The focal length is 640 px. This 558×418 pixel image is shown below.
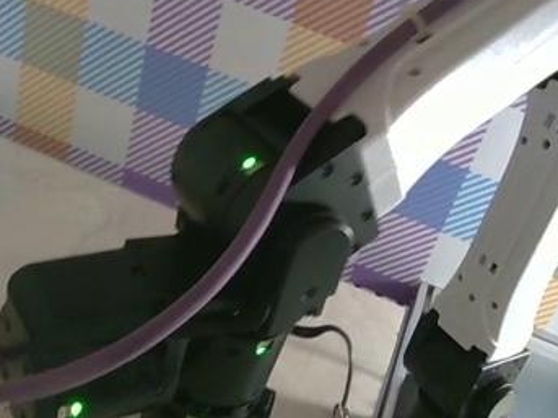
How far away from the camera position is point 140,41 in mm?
857

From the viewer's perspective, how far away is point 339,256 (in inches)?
10.20

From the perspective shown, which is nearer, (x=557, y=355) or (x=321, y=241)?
(x=321, y=241)

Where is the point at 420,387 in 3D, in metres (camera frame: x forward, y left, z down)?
(0.502, -0.115, 0.145)

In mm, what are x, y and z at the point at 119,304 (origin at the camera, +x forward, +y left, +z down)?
(246, 60, 37)

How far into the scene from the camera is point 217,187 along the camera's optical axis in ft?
0.85

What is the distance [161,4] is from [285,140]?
0.63 m

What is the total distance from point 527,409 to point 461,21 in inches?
19.96

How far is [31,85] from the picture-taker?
92.9 cm

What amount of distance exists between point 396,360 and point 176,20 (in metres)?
0.50

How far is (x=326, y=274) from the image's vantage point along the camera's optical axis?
0.26 meters

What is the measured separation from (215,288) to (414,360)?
0.30 meters

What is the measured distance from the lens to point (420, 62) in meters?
0.27

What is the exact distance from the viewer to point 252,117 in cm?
27.2

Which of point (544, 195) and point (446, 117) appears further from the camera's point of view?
point (544, 195)

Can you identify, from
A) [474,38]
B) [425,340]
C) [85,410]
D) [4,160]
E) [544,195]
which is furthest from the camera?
[4,160]

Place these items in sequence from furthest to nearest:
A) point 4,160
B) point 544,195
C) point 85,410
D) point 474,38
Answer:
point 4,160
point 544,195
point 474,38
point 85,410

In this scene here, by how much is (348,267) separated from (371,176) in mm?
612

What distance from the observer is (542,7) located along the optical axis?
28.1 centimetres

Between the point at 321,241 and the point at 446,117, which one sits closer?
the point at 321,241

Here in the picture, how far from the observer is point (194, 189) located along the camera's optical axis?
26.9 centimetres

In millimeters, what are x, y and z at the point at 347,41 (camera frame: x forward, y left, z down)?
(770, -82, -196)

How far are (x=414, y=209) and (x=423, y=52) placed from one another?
21.73 inches
